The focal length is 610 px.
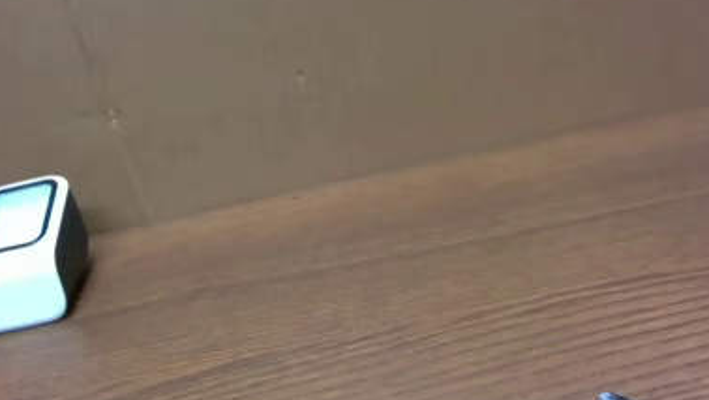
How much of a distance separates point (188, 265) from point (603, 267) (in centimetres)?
33.2

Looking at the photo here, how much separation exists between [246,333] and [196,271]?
118 mm

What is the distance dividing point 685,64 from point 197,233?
0.509 metres

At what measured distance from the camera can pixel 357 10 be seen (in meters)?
0.577

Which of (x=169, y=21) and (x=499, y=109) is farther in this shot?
(x=499, y=109)

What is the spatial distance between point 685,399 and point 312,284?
0.826 feet

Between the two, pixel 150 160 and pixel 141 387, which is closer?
pixel 141 387

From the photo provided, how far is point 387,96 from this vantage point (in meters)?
0.614

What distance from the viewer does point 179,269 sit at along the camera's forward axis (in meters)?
0.532

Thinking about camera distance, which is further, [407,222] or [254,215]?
[254,215]

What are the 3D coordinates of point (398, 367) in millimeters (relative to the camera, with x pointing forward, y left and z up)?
(375, -26, -102)

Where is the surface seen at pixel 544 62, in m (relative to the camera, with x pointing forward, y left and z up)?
(0.619, -0.184, 0.134)

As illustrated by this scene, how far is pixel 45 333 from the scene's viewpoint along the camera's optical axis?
1.551 feet

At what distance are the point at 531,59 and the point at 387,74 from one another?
0.142 metres

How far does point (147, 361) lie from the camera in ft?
1.370

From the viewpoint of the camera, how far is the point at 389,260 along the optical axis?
0.486 m

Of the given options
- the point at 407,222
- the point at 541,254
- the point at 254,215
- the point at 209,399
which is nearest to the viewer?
the point at 209,399

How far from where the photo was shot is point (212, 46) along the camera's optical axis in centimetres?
57.4

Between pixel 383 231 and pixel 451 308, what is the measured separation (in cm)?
12.6

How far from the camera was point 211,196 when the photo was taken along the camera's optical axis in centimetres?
63.5

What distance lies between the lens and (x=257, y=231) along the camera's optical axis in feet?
1.873

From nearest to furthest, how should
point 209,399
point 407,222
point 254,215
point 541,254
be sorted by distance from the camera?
point 209,399 → point 541,254 → point 407,222 → point 254,215

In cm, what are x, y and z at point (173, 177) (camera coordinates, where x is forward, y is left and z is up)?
(62.1, 19.0, 2.4)
